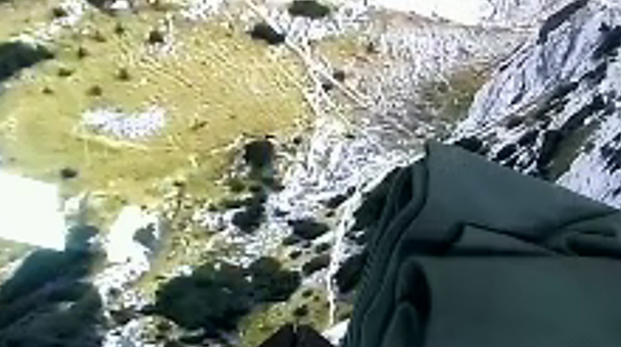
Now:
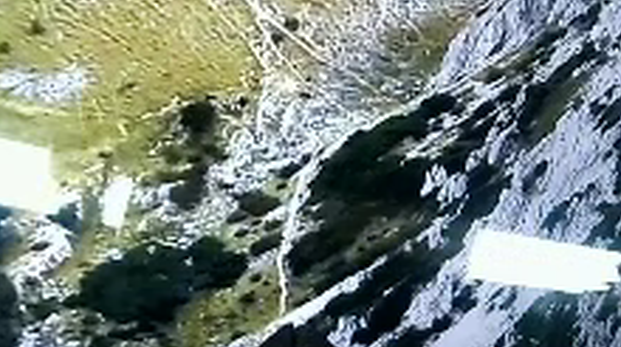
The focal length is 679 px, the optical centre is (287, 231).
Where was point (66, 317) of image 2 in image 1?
[143, 323]
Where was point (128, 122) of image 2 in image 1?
[198, 156]
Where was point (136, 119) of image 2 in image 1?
[206, 154]
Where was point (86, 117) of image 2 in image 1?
[163, 150]
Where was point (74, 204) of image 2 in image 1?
[152, 225]
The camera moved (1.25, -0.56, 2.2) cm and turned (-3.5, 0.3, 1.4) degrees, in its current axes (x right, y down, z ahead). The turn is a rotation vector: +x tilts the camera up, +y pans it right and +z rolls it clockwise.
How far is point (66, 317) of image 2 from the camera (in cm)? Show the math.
Same point in image 1: (143, 323)
Lens distortion: small
Corrected for the turn = (143, 323) rotated by (3.5, -0.3, -1.4) degrees = (142, 285)
Parallax in x = 142 - 66 = 76 px
Pixels from centre = 142 - 287 = -145 px
Depth = (focal length * move right - pixels from centre * move ahead) / parallax = (679 * 1.25 - (-145) * 2.2) / 76 = (848.75 - (-319)) / 76 = 1167.75 / 76 = 15.4 cm
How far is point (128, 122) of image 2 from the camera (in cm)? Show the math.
Same point in image 1: (198, 156)
Lens distortion: small
Corrected for the turn = (198, 156) rotated by (3.5, -0.3, -1.4) degrees = (191, 116)
Parallax in x = 191 - 128 = 63 px
Pixels from centre = 191 - 287 = -96 px
Depth = (focal length * move right - pixels from centre * move ahead) / parallax = (679 * 1.25 - (-96) * 2.2) / 63 = (848.75 - (-211.2)) / 63 = 1059.95 / 63 = 16.8 cm
